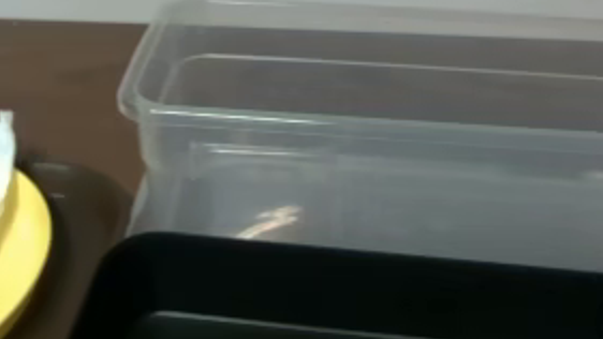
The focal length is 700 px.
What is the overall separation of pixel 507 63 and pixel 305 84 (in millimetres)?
115

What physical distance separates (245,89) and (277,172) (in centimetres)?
11.6

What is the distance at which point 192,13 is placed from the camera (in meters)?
0.381

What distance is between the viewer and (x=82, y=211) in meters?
0.380

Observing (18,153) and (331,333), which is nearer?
(331,333)

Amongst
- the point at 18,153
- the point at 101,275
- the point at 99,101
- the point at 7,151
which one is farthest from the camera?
the point at 99,101

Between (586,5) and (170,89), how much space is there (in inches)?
16.64

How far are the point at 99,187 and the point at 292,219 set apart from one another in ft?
0.432

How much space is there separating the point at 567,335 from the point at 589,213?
55 millimetres

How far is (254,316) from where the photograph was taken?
1.070 feet

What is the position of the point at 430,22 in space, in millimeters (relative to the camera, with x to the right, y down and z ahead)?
(71, -82, 390)

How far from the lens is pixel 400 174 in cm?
30.4

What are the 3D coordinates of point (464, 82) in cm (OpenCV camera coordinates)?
(9.3, -5.1, 40.7)

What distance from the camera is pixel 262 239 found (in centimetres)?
33.3

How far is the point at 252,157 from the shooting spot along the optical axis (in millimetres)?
294

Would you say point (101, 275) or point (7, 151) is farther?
point (7, 151)

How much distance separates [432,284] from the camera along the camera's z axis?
1.034 ft

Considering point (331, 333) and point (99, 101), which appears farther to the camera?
point (99, 101)

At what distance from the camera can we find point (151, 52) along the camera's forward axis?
333 mm

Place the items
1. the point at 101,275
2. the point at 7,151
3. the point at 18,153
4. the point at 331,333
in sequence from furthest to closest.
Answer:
1. the point at 18,153
2. the point at 7,151
3. the point at 331,333
4. the point at 101,275

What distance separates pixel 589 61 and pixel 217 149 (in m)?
0.232

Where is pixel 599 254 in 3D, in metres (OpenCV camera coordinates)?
(0.143, 0.040, 0.352)

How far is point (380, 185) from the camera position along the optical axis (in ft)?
1.023
